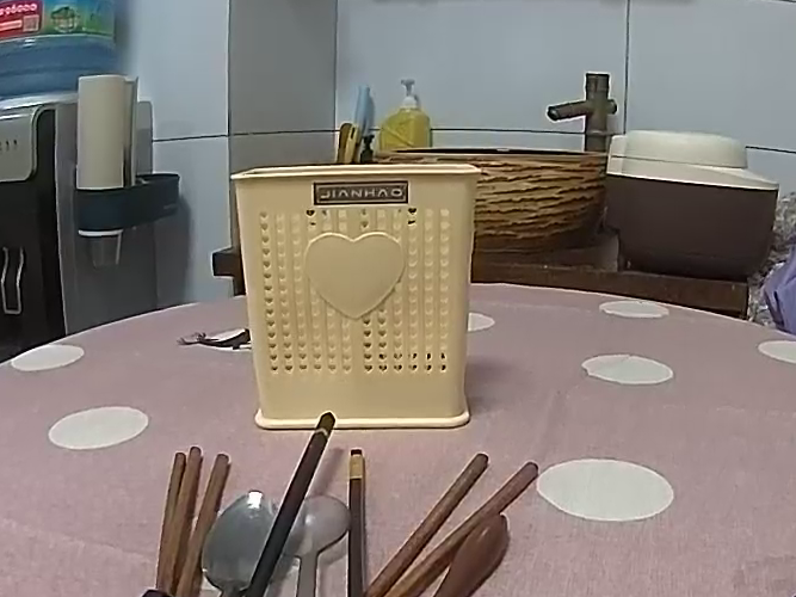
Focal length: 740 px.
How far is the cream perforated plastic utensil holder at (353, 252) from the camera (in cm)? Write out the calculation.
True size ≈ 12.8 cm
Opposite edges: (247, 294), (467, 294)
Size in the image = 467 - 247 = 220 px
Distance from the camera = focal length * true size / size in the image = 740 * 12.8 / 220 = 43.1 cm
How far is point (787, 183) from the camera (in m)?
1.277
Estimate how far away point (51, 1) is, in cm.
84.9
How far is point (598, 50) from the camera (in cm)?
127.5
